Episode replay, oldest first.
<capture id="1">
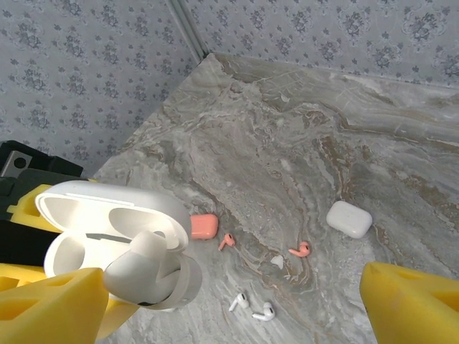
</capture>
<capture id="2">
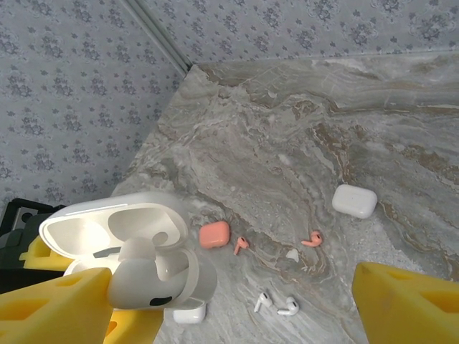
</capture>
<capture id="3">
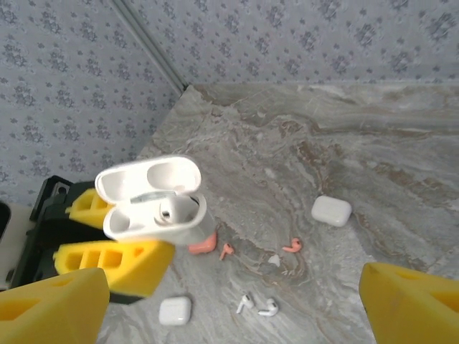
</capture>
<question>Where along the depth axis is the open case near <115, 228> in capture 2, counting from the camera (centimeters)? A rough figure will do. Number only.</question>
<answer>10</answer>
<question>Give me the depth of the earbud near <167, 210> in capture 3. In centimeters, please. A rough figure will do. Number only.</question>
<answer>14</answer>
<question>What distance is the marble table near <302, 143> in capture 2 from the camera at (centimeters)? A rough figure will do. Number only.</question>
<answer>52</answer>
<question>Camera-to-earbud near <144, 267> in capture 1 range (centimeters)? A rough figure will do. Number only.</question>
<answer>9</answer>
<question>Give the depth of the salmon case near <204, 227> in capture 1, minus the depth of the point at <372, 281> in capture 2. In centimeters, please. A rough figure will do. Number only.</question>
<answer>40</answer>
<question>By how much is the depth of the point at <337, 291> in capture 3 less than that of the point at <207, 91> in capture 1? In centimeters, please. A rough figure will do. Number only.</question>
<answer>34</answer>
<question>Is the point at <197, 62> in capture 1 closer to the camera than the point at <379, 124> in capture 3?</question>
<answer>no</answer>
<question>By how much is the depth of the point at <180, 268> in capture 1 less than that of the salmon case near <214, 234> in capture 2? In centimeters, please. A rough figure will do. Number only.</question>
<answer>40</answer>
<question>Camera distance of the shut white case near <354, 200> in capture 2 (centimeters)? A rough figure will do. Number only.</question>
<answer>41</answer>
